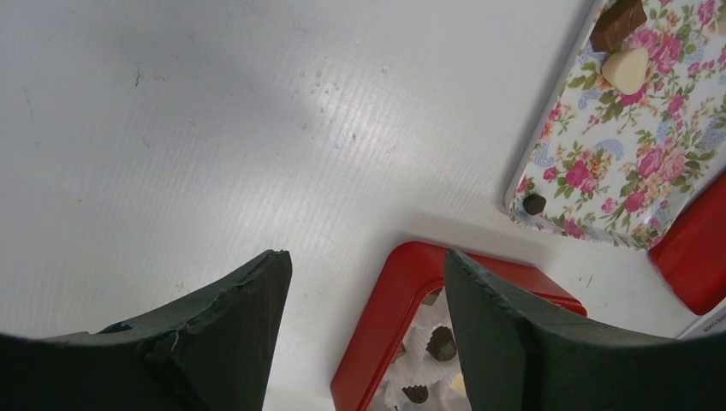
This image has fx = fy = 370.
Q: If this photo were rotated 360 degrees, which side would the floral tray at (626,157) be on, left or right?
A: right
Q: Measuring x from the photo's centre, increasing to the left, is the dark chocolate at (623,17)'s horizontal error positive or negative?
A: negative
